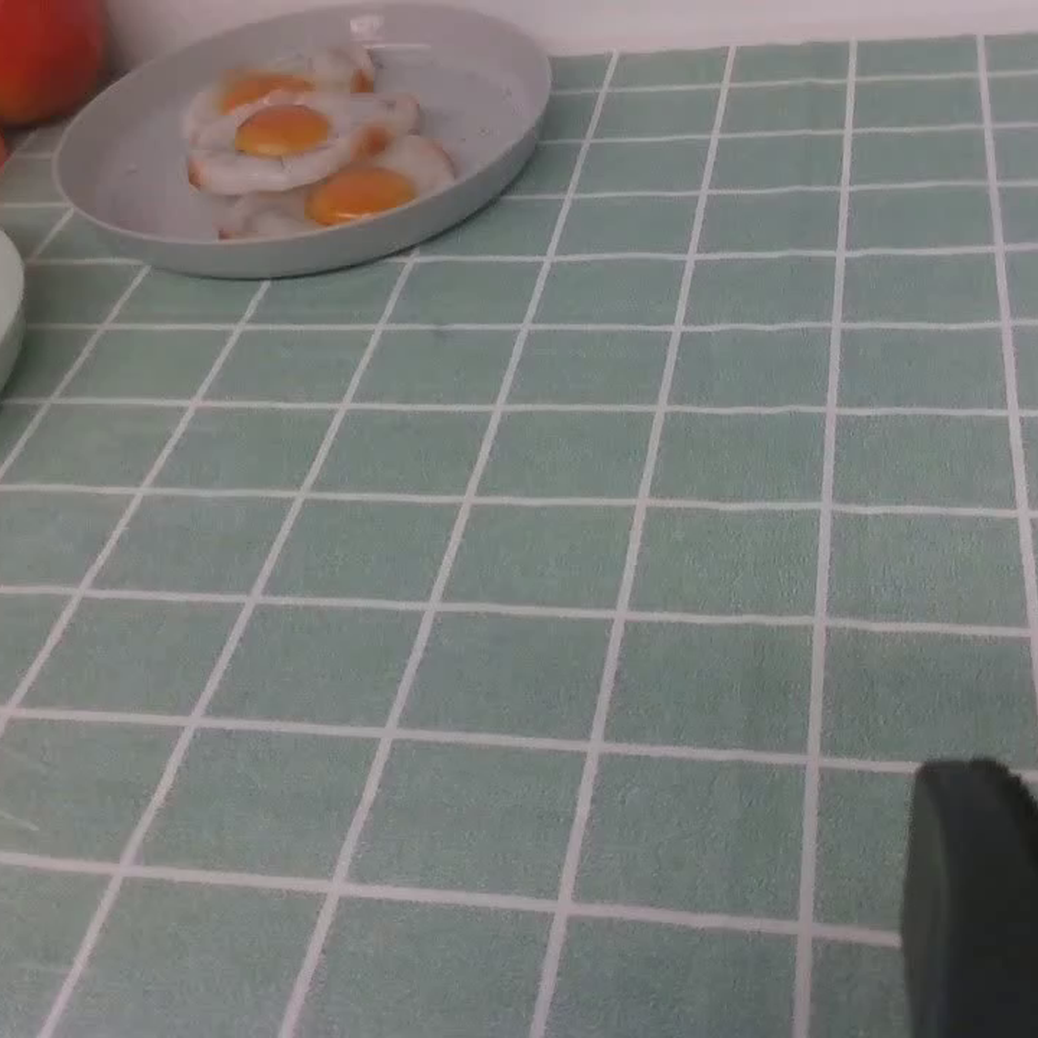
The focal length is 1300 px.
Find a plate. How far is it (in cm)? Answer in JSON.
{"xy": [459, 59], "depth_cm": 53.8}
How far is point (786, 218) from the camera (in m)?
0.45
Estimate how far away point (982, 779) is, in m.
0.10
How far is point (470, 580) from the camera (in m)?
0.34
